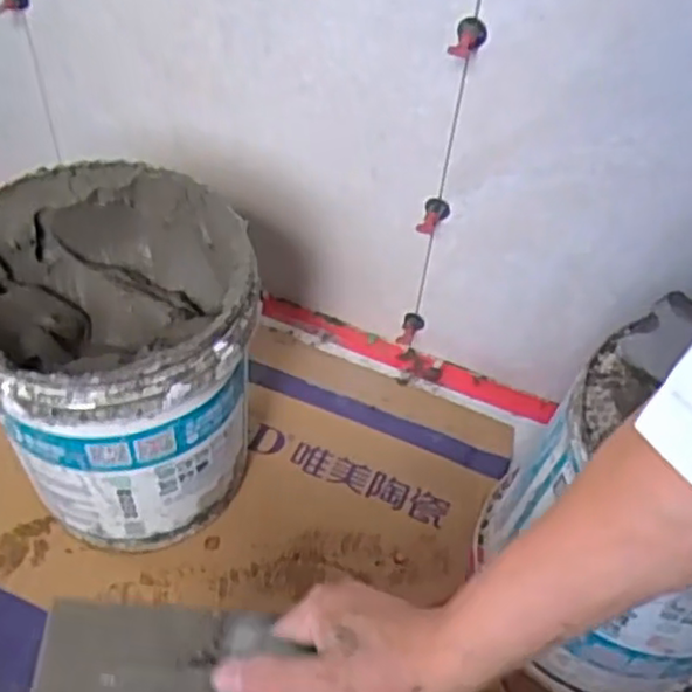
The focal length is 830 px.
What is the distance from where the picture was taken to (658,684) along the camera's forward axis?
0.888 metres

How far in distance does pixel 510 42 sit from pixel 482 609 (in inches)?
23.97

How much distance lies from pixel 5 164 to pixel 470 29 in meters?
0.854

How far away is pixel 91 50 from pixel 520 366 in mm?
734

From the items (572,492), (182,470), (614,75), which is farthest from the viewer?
(182,470)

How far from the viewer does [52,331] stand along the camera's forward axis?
88.5cm

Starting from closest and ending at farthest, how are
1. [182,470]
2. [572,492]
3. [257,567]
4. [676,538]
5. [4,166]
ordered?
1. [676,538]
2. [572,492]
3. [182,470]
4. [257,567]
5. [4,166]

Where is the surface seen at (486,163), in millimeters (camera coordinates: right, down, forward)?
(164, -212, 969)

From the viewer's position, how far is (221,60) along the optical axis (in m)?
1.039

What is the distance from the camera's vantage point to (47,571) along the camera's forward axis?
1.010 m

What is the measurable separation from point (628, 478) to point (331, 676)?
0.209 metres

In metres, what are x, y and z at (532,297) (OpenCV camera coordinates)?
(0.245, -0.063, 1.089)

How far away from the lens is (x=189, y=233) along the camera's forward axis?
3.251 ft

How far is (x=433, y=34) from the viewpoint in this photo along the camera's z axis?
0.908m

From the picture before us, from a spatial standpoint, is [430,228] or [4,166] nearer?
[430,228]

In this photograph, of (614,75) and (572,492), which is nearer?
(572,492)

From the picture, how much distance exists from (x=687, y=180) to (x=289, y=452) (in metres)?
0.600

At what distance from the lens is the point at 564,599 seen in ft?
1.449

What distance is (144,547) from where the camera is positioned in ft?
3.389

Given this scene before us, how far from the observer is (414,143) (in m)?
1.025

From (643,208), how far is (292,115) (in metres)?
0.450

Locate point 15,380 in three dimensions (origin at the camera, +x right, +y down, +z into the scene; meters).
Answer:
(-0.295, 0.031, 0.750)

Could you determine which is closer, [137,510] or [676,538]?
[676,538]
